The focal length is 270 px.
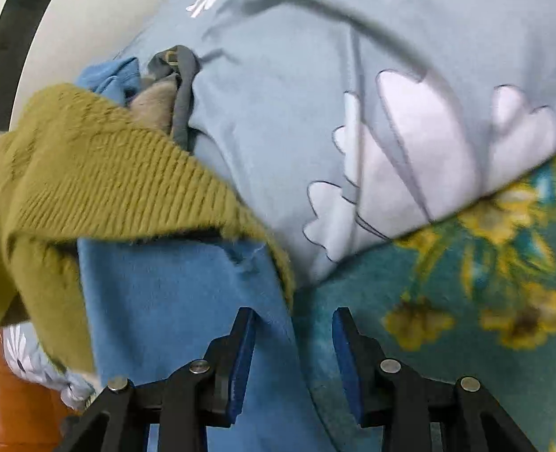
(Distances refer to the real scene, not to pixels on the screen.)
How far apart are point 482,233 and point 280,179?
0.10 meters

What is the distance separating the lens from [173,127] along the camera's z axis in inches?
7.04

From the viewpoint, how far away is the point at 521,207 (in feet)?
0.29

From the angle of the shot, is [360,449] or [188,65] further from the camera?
[188,65]

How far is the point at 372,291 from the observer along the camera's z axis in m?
0.13

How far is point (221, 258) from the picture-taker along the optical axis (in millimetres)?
121

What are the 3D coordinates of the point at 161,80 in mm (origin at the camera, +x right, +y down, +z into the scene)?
(-106, -132, 208)

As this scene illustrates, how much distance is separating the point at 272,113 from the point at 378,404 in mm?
139

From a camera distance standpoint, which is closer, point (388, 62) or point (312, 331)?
point (388, 62)

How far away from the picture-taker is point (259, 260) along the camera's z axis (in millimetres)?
121

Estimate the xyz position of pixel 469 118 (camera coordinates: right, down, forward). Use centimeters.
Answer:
(7.7, -4.6, 8.7)

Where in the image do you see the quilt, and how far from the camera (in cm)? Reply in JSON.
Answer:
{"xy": [381, 73], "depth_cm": 10.2}

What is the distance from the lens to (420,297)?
0.11m

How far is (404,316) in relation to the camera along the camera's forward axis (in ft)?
0.38

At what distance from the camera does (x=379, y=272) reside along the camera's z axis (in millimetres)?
130

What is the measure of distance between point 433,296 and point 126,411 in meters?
0.13

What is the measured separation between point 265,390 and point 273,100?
14.9 cm

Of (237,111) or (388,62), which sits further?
(237,111)
